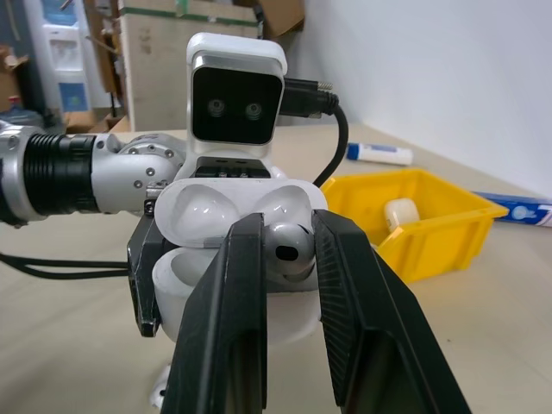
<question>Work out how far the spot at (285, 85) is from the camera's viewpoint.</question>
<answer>Its depth is about 17.9 cm.</answer>
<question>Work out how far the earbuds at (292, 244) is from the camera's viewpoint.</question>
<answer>Its depth is about 9.3 cm.</answer>
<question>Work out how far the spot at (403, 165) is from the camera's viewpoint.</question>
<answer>Its depth is about 71.3 cm.</answer>
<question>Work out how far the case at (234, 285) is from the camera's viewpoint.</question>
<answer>Its depth is about 6.4 cm.</answer>
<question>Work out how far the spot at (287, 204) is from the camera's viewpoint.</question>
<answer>Its depth is about 11.6 cm.</answer>
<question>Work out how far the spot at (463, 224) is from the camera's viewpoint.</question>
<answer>Its depth is about 34.7 cm.</answer>
